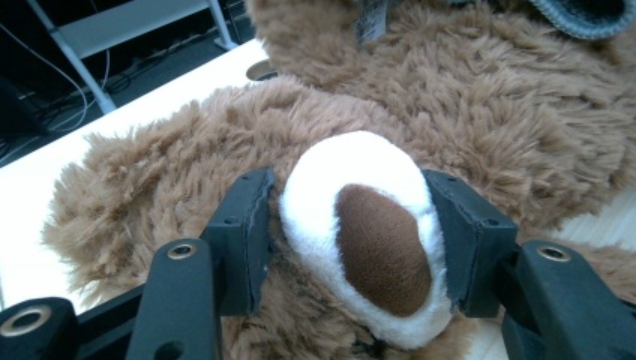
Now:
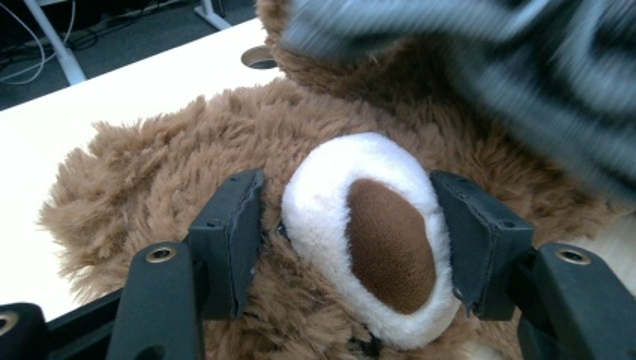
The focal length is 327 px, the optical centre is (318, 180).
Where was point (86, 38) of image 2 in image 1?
[120, 81]
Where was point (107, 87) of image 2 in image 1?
[128, 115]
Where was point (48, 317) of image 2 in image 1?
hidden
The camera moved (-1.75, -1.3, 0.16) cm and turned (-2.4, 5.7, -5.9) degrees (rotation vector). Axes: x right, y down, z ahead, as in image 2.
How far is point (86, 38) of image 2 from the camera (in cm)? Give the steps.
Match in image 1: (120, 81)
Lens distortion: small
Without the rotation = (120, 81) rotated by (2.4, -5.7, 5.9) degrees = (82, 35)
Shift in x = 82 - 86 = -4 px, too small to triangulate
Depth ≈ 170.4 cm
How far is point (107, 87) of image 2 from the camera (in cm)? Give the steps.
Match in image 1: (128, 115)
Lens distortion: small
Without the rotation = (128, 115) rotated by (2.4, -5.7, 5.9) degrees = (89, 73)
Shift in x = 89 - 107 = -18 px
Pixels from centre = 89 - 318 = -229 px
Depth = (focal length * move right - pixels from centre * move ahead) / shift = (327 * (-1.75) - (-229) * 0.16) / (-18) = (-572.25 - (-36.64)) / (-18) = -535.61 / (-18) = 29.8 cm
